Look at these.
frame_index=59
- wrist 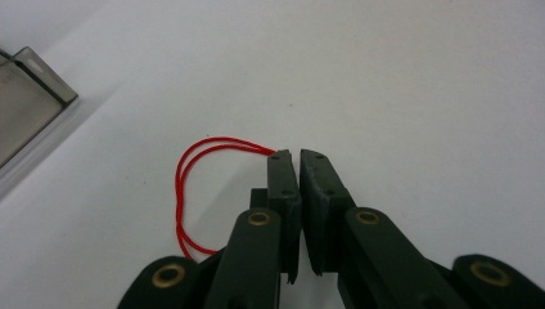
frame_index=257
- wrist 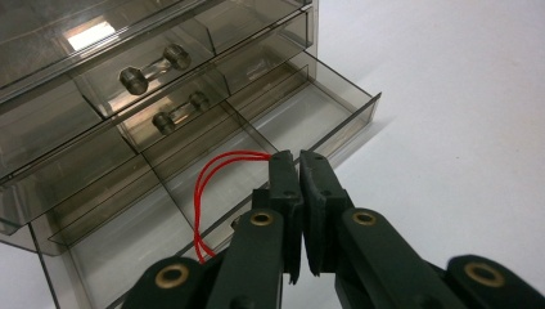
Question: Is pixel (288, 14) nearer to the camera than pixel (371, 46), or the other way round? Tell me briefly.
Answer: Pixel (371, 46) and pixel (288, 14) differ in depth, and the closer of them is pixel (288, 14).

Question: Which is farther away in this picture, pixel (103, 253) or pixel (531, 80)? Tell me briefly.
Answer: Of pixel (103, 253) and pixel (531, 80), the one with the larger depth is pixel (531, 80).

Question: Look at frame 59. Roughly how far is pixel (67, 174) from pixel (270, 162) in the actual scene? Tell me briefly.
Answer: The segment joining pixel (67, 174) and pixel (270, 162) has a length of 87 mm.

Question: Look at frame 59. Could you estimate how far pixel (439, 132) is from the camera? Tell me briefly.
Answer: The camera sees pixel (439, 132) at a depth of 128 mm.

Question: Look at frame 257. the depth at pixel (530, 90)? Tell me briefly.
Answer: Relative to the camera, pixel (530, 90) sits at a depth of 218 mm.

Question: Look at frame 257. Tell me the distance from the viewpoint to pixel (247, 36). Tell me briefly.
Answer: The distance from the camera to pixel (247, 36) is 173 mm.

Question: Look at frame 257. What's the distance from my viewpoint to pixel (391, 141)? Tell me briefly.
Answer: Along the camera's viewing axis, pixel (391, 141) is 204 mm out.

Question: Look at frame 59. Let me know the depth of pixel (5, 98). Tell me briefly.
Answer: Pixel (5, 98) is at a depth of 100 mm.

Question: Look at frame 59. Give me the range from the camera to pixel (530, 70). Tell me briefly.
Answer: Pixel (530, 70) lies at roughly 146 mm from the camera.

